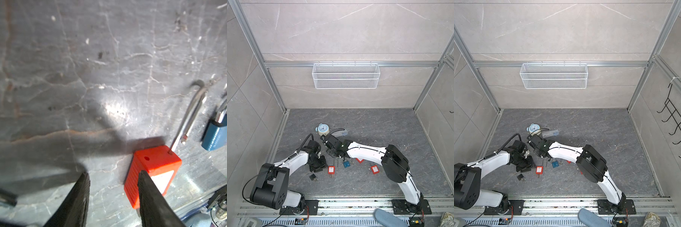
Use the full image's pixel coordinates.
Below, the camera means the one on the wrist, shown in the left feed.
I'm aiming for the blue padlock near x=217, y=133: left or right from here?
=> Hmm, right.
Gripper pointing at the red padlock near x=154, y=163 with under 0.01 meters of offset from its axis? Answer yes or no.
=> no
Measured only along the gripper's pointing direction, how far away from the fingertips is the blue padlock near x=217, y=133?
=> 4.7 centimeters in the pointing direction.
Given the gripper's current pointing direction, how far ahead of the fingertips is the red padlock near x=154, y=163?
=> The red padlock near x=154, y=163: 1.1 centimeters.
